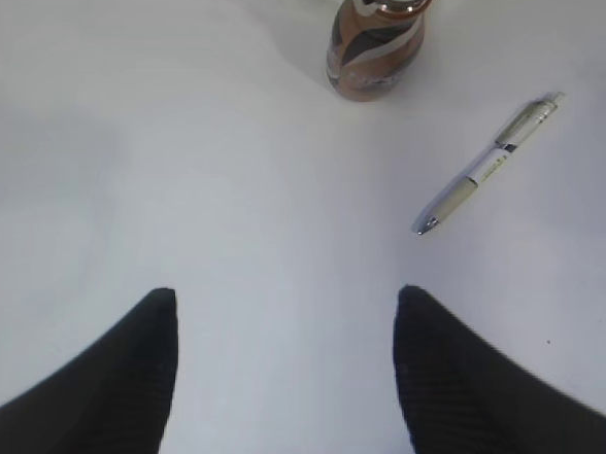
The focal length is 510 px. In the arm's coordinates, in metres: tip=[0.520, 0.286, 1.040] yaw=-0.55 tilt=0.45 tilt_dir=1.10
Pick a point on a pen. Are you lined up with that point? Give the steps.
Pen: at (519, 129)
Spot straight below the gripper: (293, 261)
Error right in the picture ≈ 0.166 m
Error up in the picture ≈ 0.099 m
Picture right, in the arm's axes = (cos(yaw), sin(yaw)) = (cos(-0.55), sin(-0.55)) = (0.853, -0.523)
Picture up, in the arm's axes = (-sin(yaw), cos(yaw)) = (0.523, 0.853)
Move = error right · picture right + error up · picture up = 0.166 · (0.853, -0.523) + 0.099 · (0.523, 0.853) = (0.193, -0.002) m
Target = tip + move = (0.520, 0.286) + (0.193, -0.002) = (0.713, 0.284) m
Distance to move = √(0.193² + (-0.002)²) = 0.193 m
Lined up (within 0.02 m)? 0.193 ≥ 0.02, so no
